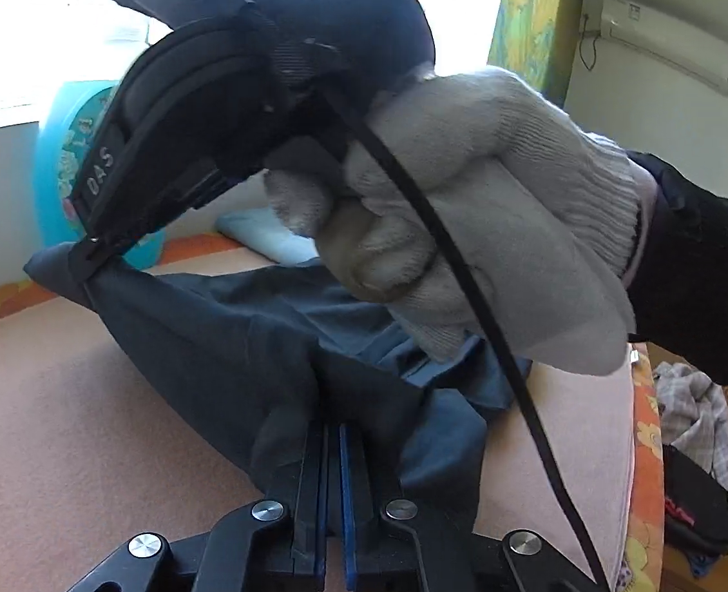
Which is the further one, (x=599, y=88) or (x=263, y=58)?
(x=599, y=88)

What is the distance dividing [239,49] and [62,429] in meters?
0.246

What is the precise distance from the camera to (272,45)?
6.7 cm

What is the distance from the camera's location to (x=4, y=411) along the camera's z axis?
17.9 cm

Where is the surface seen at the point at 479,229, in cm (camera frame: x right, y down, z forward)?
(2.8, -1.7, 9.4)

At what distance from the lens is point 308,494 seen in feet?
0.262

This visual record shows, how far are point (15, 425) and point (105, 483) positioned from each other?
8.6 cm

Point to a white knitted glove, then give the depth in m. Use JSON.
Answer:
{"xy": [475, 222], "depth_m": 0.093}

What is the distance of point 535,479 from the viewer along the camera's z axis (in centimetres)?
24.9

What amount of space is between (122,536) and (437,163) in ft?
0.696

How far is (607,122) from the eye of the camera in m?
1.772

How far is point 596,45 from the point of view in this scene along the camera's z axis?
65.21 inches

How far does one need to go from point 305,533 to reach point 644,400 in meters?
0.500

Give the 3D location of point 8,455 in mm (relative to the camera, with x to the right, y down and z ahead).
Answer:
(-216, 92, 153)

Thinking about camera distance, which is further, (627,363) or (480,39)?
(480,39)

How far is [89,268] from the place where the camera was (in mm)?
145

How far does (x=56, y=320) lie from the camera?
282 mm

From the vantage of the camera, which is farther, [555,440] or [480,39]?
[480,39]
